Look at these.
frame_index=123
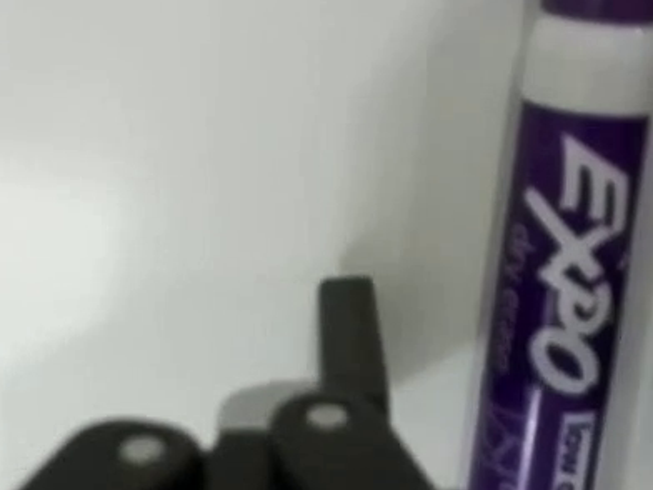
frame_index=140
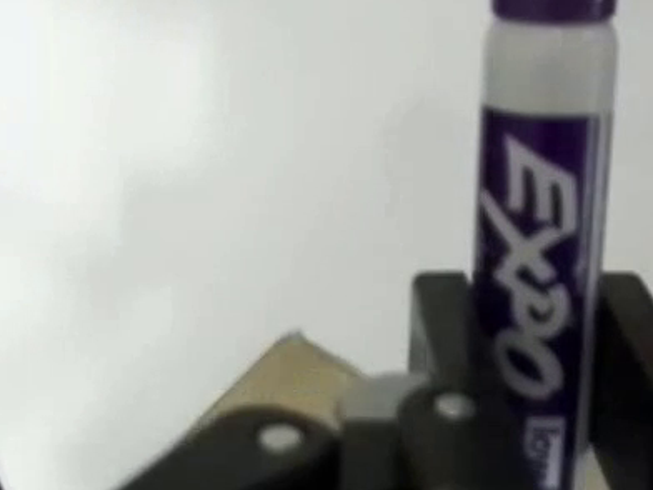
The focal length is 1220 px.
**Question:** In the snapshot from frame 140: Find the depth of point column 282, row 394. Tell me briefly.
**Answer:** Its depth is about 29.6 centimeters.

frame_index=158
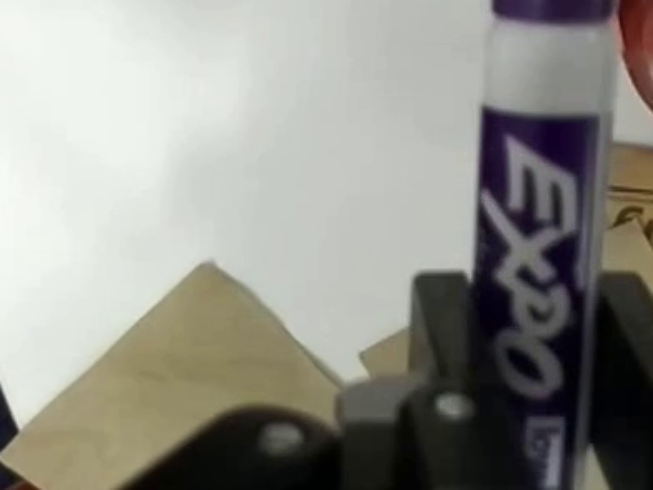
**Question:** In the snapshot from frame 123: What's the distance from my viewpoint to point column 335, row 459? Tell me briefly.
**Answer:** Estimated at 11.9 centimeters.

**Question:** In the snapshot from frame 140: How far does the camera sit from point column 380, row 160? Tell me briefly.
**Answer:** 27.4 centimeters from the camera.

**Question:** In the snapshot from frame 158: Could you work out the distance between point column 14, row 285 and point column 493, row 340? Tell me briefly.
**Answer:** Approximately 29.1 centimeters.

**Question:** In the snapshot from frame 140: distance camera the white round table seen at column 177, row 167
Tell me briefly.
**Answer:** About 27.3 centimeters from the camera.

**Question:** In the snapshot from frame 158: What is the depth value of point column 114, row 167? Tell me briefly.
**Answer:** Depth: 40.2 centimeters.

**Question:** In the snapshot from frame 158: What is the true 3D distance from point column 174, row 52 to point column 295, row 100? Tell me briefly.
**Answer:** Just about 4.2 centimeters.

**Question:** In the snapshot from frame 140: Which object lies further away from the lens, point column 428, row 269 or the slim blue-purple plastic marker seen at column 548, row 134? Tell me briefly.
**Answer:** Point column 428, row 269, I'd say.

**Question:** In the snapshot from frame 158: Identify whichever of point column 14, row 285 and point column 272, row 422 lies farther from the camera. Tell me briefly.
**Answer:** It's point column 14, row 285.

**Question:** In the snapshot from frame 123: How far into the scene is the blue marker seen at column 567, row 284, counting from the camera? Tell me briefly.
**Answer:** About 15.7 centimeters from the camera.

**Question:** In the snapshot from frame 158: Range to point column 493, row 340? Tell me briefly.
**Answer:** I'd estimate 15.4 centimeters.

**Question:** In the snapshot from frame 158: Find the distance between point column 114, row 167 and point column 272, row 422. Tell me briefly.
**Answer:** Roughly 29.0 centimeters.

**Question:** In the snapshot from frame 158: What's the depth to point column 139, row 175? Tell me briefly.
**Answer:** 40.3 centimeters, roughly.

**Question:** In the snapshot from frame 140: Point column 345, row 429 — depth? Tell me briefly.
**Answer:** I'd estimate 13.3 centimeters.

